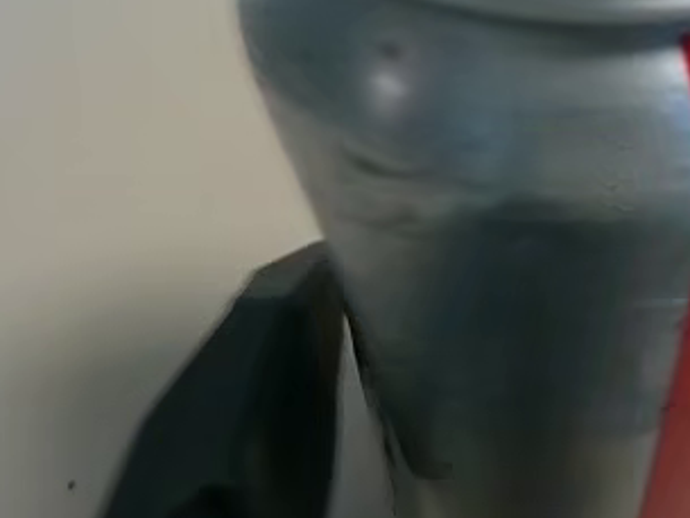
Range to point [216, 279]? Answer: 171 millimetres
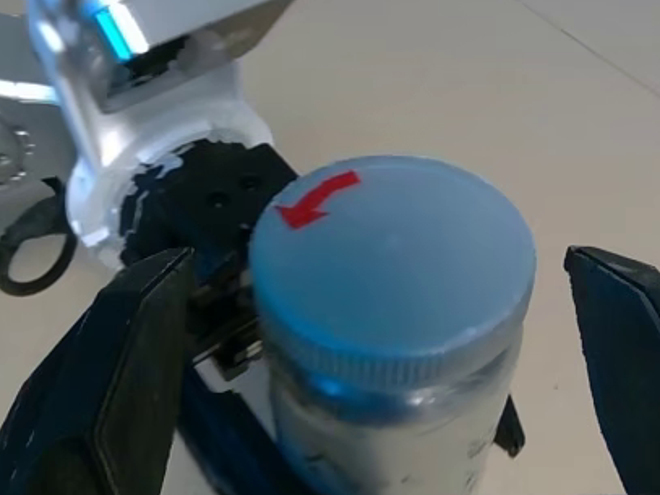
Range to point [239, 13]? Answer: 139 millimetres
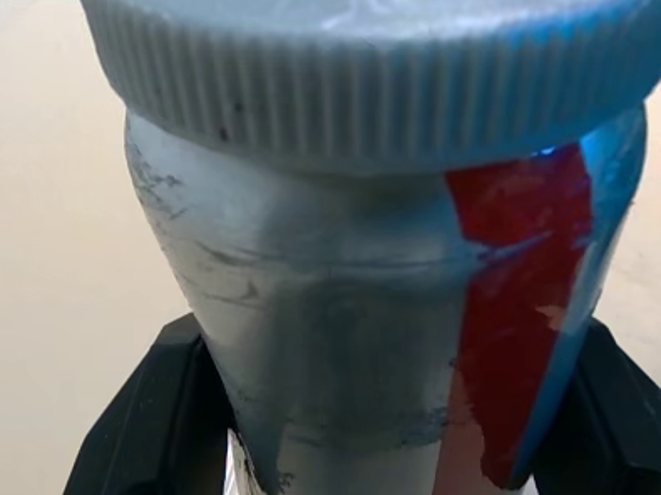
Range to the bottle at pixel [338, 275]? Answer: 62 millimetres
